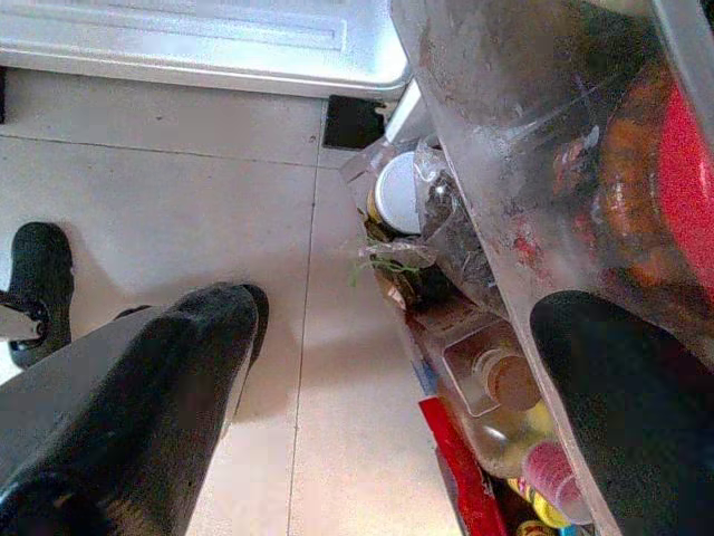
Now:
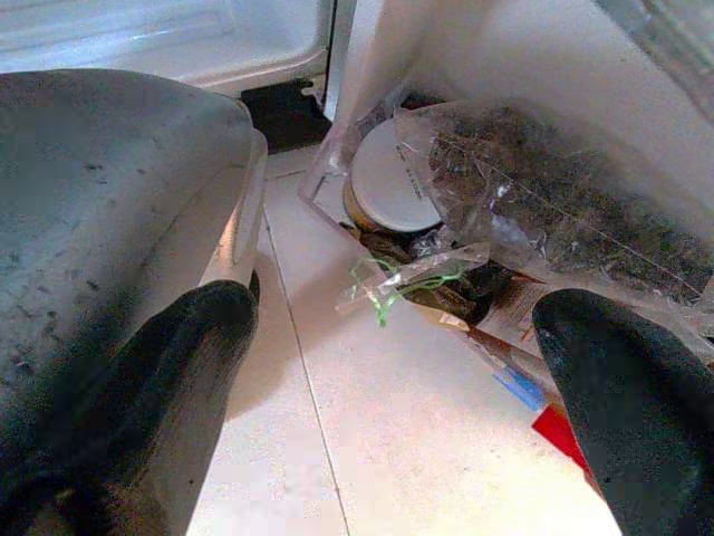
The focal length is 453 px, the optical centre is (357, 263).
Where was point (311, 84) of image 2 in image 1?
[384, 106]
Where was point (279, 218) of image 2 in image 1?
[323, 196]
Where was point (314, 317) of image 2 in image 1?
[323, 281]
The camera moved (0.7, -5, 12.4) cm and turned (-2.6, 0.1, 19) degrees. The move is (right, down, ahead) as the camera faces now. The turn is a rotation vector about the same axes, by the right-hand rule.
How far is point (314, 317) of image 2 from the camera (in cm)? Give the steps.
Match in image 1: (323, 281)
Lens distortion: small
With the camera's turn undone = (323, 281) rotated by (2.6, -0.1, -19) degrees = (327, 271)
Parallax in y = 271 - 317 = -46 px
Pixels from centre = 271 - 263 = 8 px
Depth = (focal length * move down - pixels from centre * move ahead) / parallax = (453 * (-5) - 8 * 12.4) / (-46) = (-2265 - 99.2) / (-46) = -2364.2 / (-46) = 51.4 cm
